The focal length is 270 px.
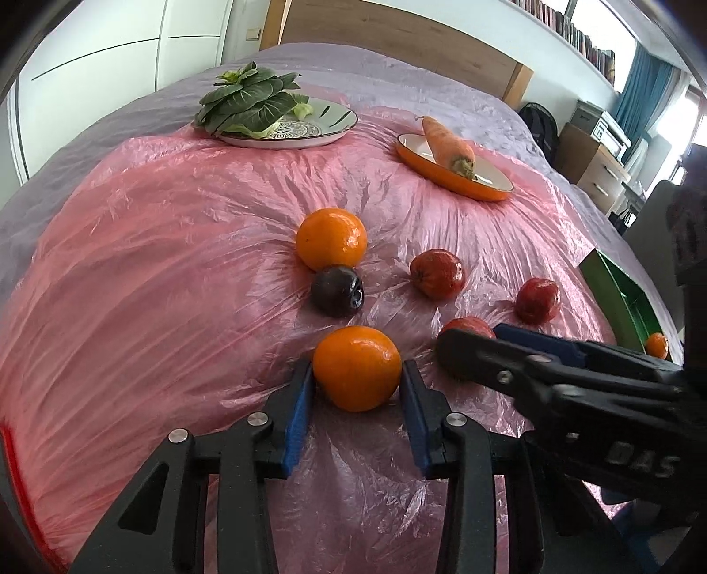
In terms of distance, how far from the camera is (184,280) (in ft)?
0.37

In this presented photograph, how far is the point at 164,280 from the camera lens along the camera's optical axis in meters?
0.11

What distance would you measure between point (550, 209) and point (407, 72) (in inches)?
39.28

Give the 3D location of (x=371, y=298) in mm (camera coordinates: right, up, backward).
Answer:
(9, 0, -145)

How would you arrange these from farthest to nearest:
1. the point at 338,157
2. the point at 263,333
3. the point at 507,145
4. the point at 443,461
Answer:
the point at 507,145
the point at 338,157
the point at 263,333
the point at 443,461

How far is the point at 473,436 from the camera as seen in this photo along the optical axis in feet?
0.21

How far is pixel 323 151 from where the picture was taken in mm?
240

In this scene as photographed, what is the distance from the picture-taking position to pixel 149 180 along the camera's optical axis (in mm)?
138

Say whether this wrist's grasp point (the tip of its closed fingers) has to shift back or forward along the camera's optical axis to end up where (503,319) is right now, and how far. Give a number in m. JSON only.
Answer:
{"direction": "forward", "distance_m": 0.026}

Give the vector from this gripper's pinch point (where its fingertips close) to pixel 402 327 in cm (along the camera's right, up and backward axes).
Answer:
(2.5, 2.0, -0.9)

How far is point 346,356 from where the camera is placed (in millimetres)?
99

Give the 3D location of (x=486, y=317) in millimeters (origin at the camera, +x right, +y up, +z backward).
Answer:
(82, -12, -154)

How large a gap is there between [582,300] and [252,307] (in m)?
0.27

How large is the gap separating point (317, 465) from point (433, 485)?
5.1cm

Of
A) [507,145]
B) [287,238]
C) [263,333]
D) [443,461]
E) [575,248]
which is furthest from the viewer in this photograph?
[507,145]

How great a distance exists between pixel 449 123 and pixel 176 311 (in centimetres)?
67.5

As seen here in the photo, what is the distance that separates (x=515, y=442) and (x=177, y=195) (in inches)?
8.32

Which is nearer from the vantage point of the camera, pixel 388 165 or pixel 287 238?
pixel 287 238

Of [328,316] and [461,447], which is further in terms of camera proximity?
[328,316]

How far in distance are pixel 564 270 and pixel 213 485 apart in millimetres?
314

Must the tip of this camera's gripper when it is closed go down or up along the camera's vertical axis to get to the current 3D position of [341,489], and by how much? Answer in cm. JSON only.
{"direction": "down", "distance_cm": 3.5}

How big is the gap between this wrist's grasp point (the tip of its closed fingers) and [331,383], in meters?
0.03

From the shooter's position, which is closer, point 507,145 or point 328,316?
point 328,316

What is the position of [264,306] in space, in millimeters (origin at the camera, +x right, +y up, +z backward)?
(-42, -4, -121)

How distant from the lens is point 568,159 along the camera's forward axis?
3.829 feet

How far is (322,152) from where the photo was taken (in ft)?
0.78

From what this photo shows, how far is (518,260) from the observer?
200mm
